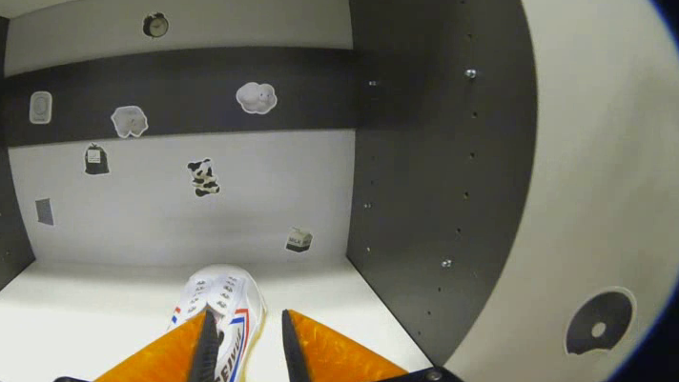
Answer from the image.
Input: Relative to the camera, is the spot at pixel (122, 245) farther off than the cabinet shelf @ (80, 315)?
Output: Yes
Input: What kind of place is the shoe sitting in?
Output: It is on a white surface inside a box-like compartment with grey and dark panels and stickers on the back wall.
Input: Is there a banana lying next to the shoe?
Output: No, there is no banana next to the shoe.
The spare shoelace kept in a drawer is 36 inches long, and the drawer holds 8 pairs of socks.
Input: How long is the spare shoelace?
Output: 36 inches
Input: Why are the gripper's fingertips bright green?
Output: They're orange, not green.
